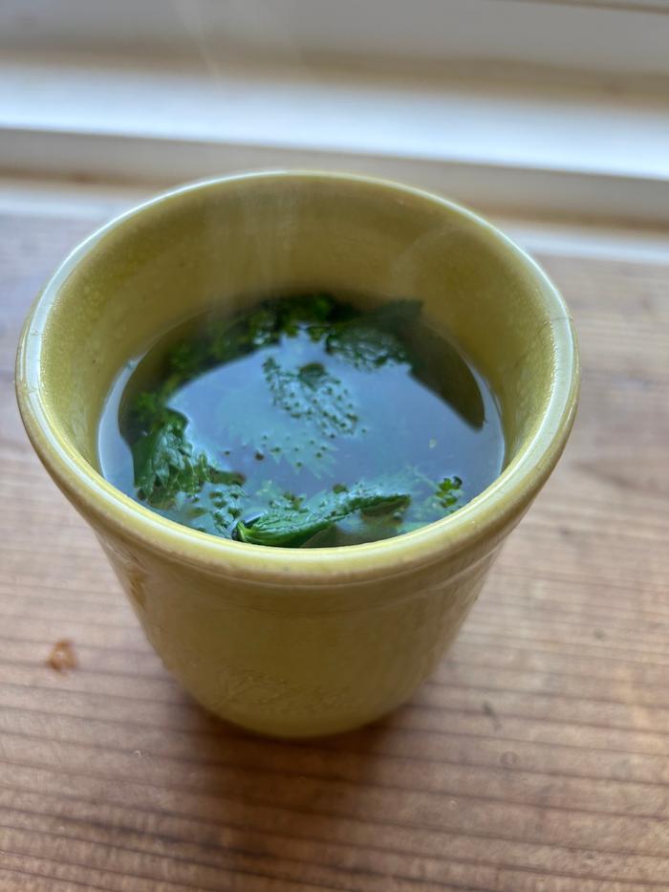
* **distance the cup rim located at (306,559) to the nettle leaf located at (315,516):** 3.8 cm
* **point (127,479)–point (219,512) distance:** 1.9 cm
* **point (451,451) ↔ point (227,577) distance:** 6.8 cm
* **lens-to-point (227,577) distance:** 17.8 cm
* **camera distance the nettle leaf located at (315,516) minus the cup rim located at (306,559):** 3.8 cm
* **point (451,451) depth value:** 23.2 cm
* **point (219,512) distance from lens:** 21.8 cm
